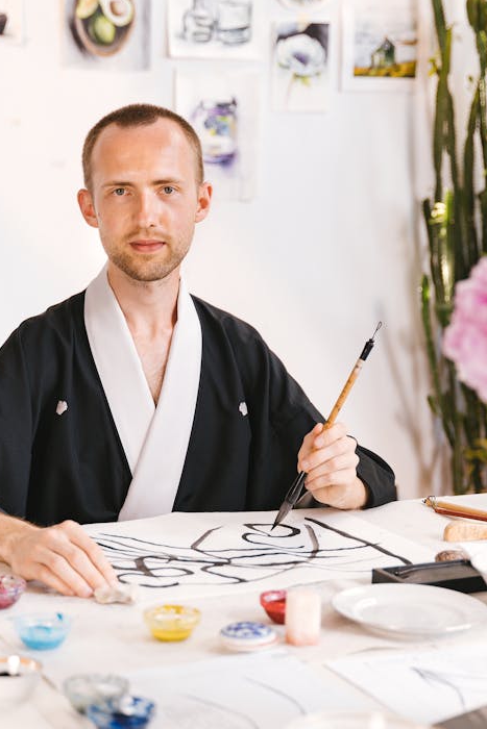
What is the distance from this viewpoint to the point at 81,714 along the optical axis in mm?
1187

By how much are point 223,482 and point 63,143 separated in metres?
1.24

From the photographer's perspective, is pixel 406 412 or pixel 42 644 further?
pixel 406 412

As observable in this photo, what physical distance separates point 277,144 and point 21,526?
1.91 meters

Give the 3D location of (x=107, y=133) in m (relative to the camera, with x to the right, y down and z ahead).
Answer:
(-0.25, -0.43, 2.32)

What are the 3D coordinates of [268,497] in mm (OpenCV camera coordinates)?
(46, 247, 2353)

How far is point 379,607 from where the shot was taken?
4.99 feet

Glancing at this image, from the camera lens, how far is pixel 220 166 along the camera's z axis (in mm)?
3342

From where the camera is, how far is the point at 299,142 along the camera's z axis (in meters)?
3.40

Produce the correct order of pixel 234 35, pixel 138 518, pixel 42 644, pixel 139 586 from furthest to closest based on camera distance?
1. pixel 234 35
2. pixel 138 518
3. pixel 139 586
4. pixel 42 644

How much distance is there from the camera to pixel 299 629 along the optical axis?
4.60ft

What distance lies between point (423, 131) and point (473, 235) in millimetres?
335

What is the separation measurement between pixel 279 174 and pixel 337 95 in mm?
272

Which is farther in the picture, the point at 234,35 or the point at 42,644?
the point at 234,35

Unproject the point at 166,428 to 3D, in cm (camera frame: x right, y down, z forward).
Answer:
(-14, 11, 223)

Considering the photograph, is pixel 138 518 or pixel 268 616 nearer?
pixel 268 616

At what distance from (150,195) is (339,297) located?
1.30 m

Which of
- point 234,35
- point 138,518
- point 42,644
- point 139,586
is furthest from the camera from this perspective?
point 234,35

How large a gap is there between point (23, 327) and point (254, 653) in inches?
40.2

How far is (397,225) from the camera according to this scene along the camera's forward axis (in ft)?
11.6

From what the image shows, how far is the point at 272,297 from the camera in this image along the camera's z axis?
11.2 ft

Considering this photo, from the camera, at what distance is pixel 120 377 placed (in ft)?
7.29

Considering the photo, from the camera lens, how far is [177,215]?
90.7 inches
